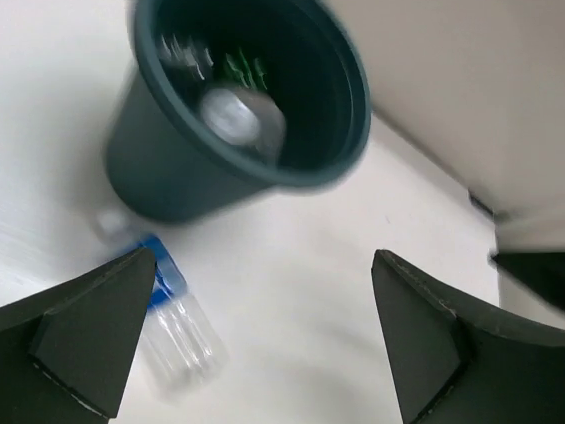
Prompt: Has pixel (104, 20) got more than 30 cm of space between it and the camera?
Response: yes

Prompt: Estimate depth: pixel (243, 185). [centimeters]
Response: Somewhere near 32.7 cm.

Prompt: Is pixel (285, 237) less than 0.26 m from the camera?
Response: no

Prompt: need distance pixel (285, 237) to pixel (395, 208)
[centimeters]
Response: Approximately 28.2 cm.

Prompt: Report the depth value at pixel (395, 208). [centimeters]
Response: I'd say 76.7 cm.

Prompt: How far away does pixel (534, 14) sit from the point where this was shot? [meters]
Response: The depth is 0.578 m.

